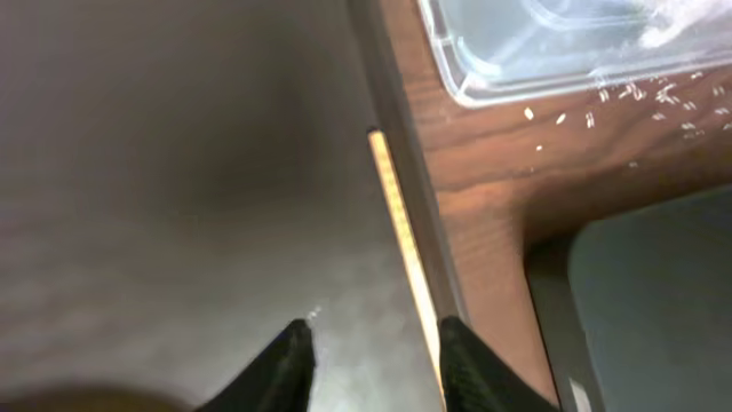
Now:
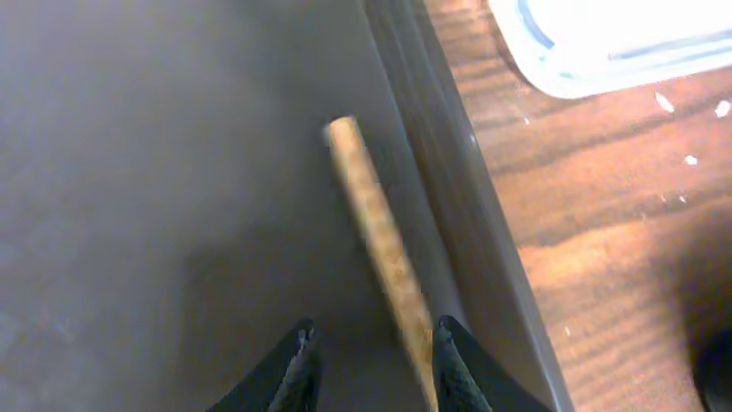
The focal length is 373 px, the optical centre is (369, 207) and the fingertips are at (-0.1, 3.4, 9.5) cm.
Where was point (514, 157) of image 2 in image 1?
[439, 141]
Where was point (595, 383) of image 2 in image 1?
[471, 265]
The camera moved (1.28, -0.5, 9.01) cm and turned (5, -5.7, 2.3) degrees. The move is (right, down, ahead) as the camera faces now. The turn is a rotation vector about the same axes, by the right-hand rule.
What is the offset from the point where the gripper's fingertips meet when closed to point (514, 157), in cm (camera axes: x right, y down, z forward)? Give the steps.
Match in image 1: (439, 141)
Lens distortion: small
Corrected for the turn = (439, 141) rotated by (-5, 5.7, -2.3) degrees = (475, 169)
Parallax in x = 475 - 514 = -39 px
Pixels from centre = 475 - 369 = 106 px
Depth = (focal length · move right - pixels from centre · move ahead) / parallax = (373 · 1.28 - 106 · 9.01) / (-39) = (477.44 - 955.06) / (-39) = -477.62 / (-39) = 12.2 cm
Right of the camera = (x - centre x) · depth / focal length = (514 - 369) · 12.2 / 373 = 4.7 cm
Down from the camera = (y - centre y) · depth / focal length = (157 - 207) · 12.2 / 373 = -1.6 cm
From the fingertips = (right, down, depth) - fingertips = (4.7, -1.6, 12.2) - (-0.1, 3.4, 9.5) = (4.8, -5.0, 2.7) cm
If I closed now, would that point be between the fingertips? no
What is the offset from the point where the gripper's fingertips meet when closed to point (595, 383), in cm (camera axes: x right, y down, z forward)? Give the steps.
Match in image 1: (471, 265)
Lens distortion: small
Corrected for the turn = (471, 265) rotated by (-5, 5.7, -2.3) degrees = (517, 296)
Parallax in y = 296 - 383 = -87 px
Pixels from centre = 296 - 207 = 89 px
Depth = (focal length · move down - pixels from centre · move ahead) / parallax = (373 · (-0.5) - 89 · 9.01) / (-87) = (-186.5 - 801.89) / (-87) = -988.39 / (-87) = 11.4 cm
Right of the camera ≈ 7.0 cm
Down from the camera ≈ 5.5 cm
From the fingertips = (right, down, depth) - fingertips = (7.0, 5.5, 11.4) - (-0.1, 3.4, 9.5) = (7.1, 2.1, 1.9) cm
If I closed now, would that point be between the fingertips? no
